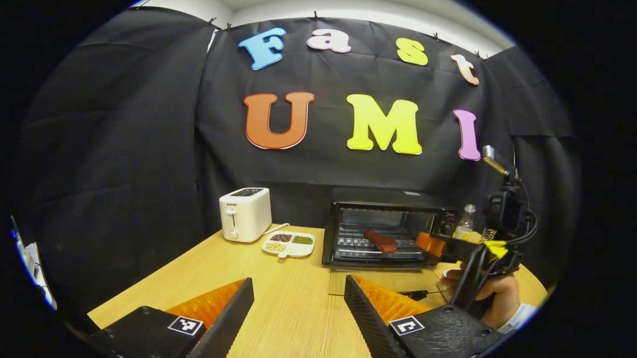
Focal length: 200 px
- What's the range from the camera to the spot at pixel x=317, y=290, in mm?
- ~345mm.
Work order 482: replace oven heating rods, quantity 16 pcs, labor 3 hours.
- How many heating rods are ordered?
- The work order lists 16 pcs.
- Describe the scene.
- A light wooden table holds a white toaster, a divided tray of small items and a black toaster oven. Colorful letters decorate the dark curtain behind it. Gripper jaws are in the foreground, and a hand holds another device on the right.
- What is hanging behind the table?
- Black fabric with colorful letters.
- What's the camera's distance to the counter at pixel x=292, y=332, in mm?
- ~214mm.
- Give me the direct distance from the counter at pixel x=292, y=332 to the spot at pixel x=404, y=153. Measure in mm.
- ~797mm.
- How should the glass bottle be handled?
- Grip it gently and keep upright.
- How far is the spot at pixel x=144, y=232 from where the picture was taken, in mm?
- ~441mm.
